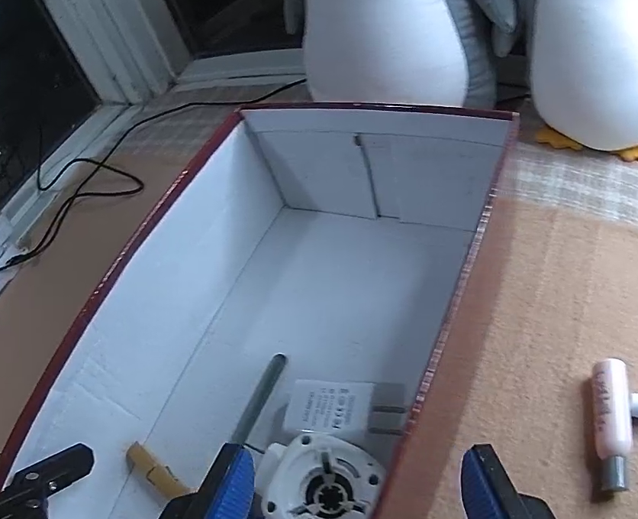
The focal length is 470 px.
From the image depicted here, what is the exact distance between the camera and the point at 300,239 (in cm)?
36.9

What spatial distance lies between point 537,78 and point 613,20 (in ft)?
0.29

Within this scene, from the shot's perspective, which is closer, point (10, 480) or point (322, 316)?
point (10, 480)

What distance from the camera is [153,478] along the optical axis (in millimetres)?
257

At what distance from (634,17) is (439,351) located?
0.987ft

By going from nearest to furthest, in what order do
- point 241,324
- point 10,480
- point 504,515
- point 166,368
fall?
point 504,515 < point 10,480 < point 166,368 < point 241,324

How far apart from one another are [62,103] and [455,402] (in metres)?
0.69

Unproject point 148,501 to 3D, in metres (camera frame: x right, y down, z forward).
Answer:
(-0.113, 0.149, 0.259)

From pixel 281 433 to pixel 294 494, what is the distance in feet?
0.24

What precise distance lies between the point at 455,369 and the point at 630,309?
0.15 m

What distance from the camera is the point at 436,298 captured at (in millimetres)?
300

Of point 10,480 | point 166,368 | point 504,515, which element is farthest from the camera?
point 166,368

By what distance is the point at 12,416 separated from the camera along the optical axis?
13.55 inches

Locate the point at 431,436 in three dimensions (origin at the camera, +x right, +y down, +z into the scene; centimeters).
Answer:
(4.5, 7.0, 17.5)

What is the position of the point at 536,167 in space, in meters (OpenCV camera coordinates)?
(0.179, -0.082, 0.361)

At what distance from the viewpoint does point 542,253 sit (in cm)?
30.1

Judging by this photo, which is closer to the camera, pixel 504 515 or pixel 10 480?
pixel 504 515

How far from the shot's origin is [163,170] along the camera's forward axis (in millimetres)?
512

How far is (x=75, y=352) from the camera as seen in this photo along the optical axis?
0.23m

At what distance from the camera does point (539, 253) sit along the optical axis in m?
0.30

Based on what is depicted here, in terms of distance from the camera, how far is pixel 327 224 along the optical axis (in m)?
0.37

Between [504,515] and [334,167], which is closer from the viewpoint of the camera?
[504,515]

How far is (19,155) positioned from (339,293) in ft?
1.79
